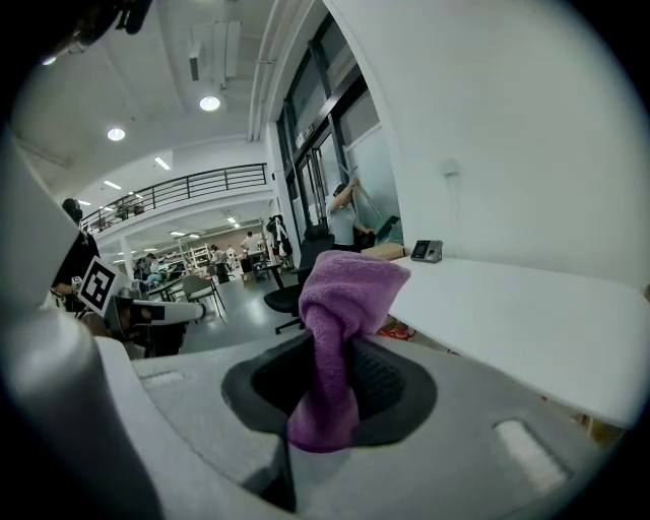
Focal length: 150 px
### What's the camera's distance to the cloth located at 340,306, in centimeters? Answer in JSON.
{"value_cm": 9.6}

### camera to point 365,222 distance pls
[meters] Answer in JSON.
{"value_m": 1.911}

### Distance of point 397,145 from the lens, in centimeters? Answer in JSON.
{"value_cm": 84.9}

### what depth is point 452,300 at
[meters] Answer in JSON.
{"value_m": 0.389}

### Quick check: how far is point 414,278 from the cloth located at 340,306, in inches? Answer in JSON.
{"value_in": 24.9}

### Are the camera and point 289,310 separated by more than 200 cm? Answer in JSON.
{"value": false}

